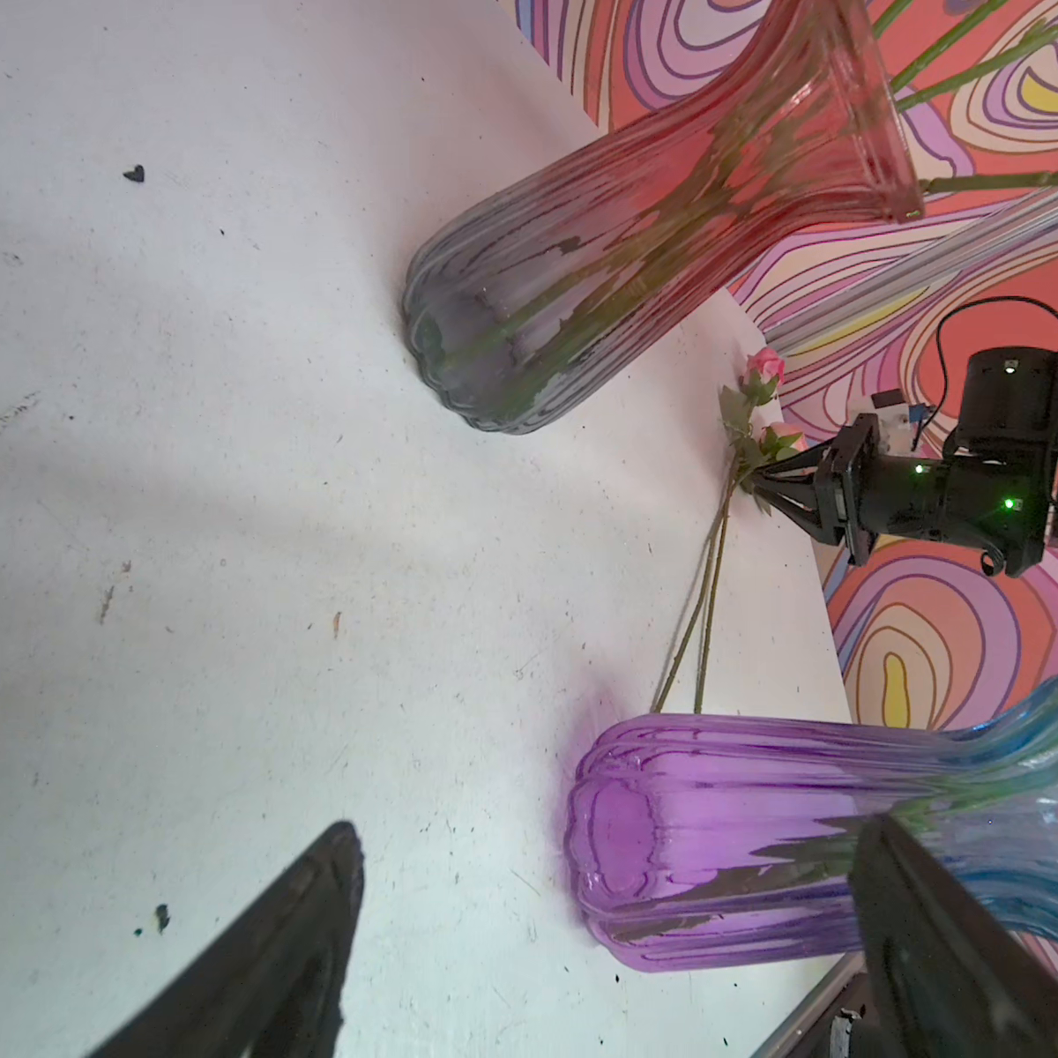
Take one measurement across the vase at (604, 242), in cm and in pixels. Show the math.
True size: about 20.9 cm
Edge pixels: (411, 351), (886, 85)
Size in pixels = sqrt((886 - 411)^2 + (351 - 85)^2) = 544 px
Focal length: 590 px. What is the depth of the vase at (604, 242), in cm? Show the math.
Depth = focal length * true size / size in pixels = 590 * 20.9 / 544 = 22.7 cm
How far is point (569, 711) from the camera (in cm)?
31.0
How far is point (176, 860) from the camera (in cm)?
16.3
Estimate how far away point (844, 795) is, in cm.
22.3
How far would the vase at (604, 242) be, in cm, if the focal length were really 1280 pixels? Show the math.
Depth = focal length * true size / size in pixels = 1280 * 20.9 / 544 = 49.2 cm
